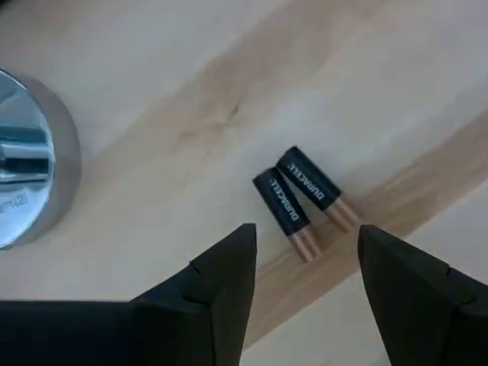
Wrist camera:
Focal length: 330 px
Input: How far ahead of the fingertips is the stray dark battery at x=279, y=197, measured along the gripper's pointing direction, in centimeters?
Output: around 4.9 cm
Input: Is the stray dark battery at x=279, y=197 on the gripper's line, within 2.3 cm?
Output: yep
